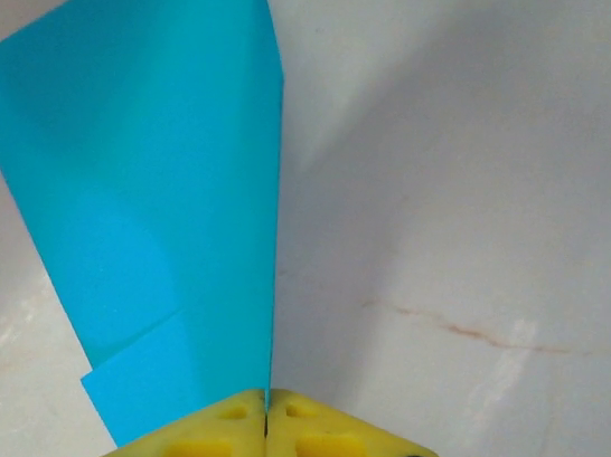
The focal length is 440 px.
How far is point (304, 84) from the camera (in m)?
0.14
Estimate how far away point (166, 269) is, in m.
0.13
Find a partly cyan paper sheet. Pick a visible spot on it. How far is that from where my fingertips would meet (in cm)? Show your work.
Where the fingertips would meet: pixel (267, 413), depth: about 9.4 cm
Partly cyan paper sheet: pixel (129, 111), depth: about 13.7 cm
Forward = object depth - fingertip depth = 13.7 - 9.4 = 4.3 cm
Right of the fingertips: about -4.2 cm
Down from the fingertips: about -7.8 cm
Straight-line distance = sqrt(forward^2 + right^2 + down^2) = sqrt(4.3^2 + (-4.2)^2 + (-7.8)^2) = 9.8 cm
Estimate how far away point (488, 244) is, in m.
0.12
